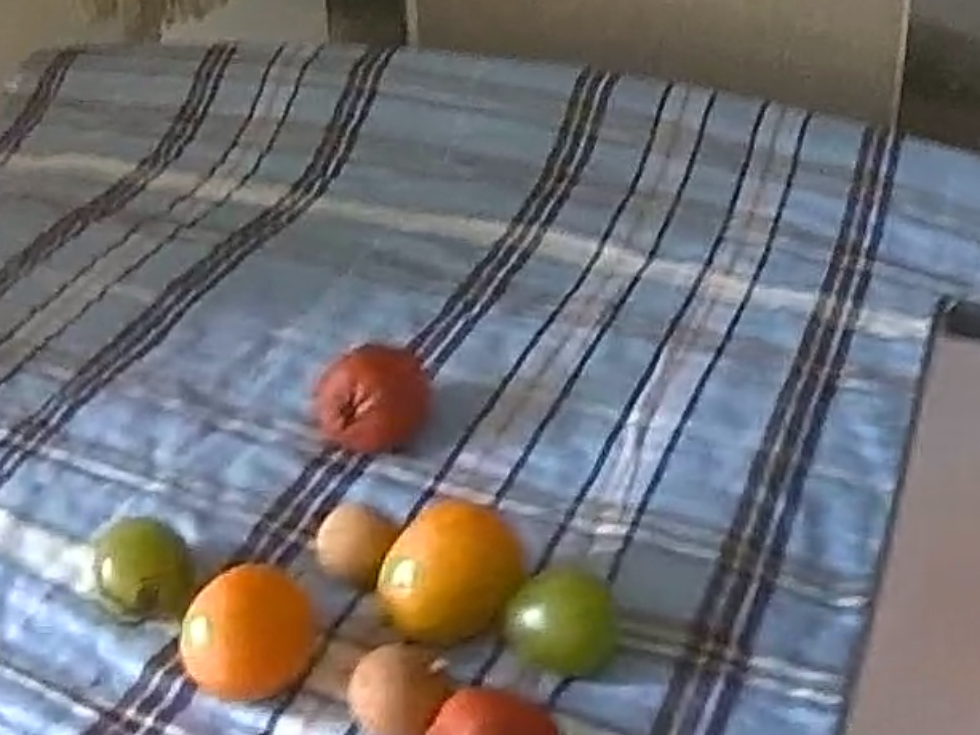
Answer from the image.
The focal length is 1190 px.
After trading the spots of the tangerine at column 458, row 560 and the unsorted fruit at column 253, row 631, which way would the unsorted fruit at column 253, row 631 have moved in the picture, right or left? right
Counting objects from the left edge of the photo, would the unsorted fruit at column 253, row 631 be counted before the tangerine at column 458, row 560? yes
